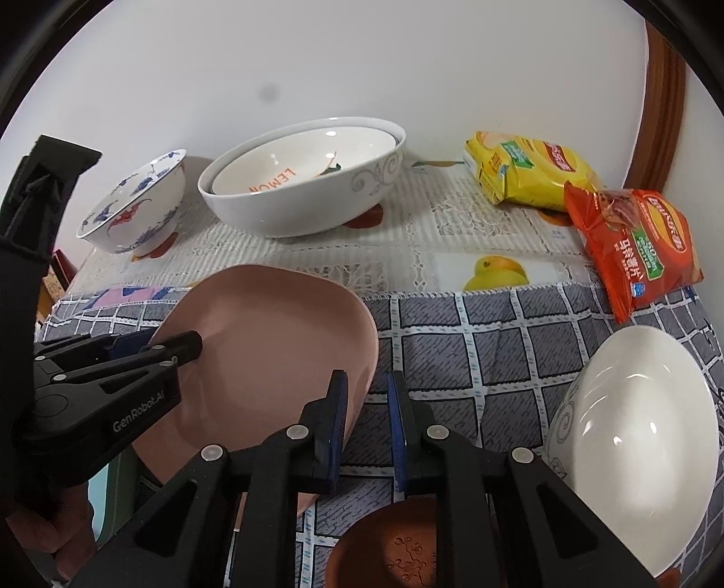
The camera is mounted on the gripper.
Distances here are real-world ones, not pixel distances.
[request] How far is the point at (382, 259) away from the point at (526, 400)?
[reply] roughly 5.2 inches
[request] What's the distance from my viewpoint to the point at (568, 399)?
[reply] roughly 3.4 inches
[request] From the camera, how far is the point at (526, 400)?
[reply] roughly 5.1 inches
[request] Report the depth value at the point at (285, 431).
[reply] roughly 2.9 inches
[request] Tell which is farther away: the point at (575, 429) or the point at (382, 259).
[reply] the point at (382, 259)
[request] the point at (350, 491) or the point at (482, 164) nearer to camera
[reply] the point at (350, 491)
